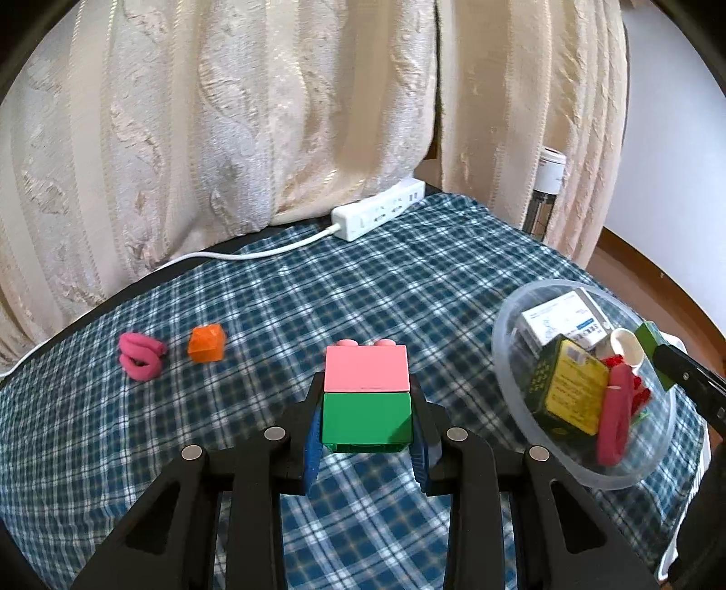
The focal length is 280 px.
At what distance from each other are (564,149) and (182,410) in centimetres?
99.7

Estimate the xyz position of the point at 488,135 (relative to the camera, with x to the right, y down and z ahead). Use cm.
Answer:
(24.4, -33.7, 43.1)

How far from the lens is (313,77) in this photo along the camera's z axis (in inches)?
11.62

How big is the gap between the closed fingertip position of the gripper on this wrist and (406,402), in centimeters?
3.8

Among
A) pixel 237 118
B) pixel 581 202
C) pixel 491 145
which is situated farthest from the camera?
pixel 581 202

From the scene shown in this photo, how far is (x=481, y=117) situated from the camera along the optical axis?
0.415 m

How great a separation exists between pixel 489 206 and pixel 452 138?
16.6 cm

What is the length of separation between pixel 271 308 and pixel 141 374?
162mm

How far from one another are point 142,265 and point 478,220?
1.784 ft

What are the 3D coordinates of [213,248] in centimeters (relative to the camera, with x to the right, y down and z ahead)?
(-23.1, -9.0, 38.0)

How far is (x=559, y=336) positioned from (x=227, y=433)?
26.7cm

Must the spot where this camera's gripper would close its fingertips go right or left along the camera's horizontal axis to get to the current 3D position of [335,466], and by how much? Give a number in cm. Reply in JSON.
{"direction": "left", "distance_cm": 2.0}

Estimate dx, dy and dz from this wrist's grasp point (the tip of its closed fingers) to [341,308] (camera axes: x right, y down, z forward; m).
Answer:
(-0.022, -0.033, 0.151)

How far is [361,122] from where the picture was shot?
0.330 m

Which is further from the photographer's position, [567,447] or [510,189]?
[510,189]

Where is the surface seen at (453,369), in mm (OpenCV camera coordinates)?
(75, 52, 223)

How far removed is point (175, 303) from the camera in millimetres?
302

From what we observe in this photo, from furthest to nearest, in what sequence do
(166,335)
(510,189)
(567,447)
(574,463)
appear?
(510,189), (166,335), (567,447), (574,463)

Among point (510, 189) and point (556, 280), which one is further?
point (510, 189)

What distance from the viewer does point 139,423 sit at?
183 millimetres

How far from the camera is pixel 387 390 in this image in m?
0.097

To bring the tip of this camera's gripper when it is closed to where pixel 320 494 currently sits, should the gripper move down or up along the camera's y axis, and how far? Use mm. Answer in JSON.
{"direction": "down", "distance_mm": 90}

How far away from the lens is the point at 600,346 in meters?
0.210

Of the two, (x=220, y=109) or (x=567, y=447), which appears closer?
(x=567, y=447)

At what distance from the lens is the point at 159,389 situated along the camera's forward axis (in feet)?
0.697

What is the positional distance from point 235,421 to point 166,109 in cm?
37.3

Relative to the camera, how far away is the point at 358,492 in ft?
0.514
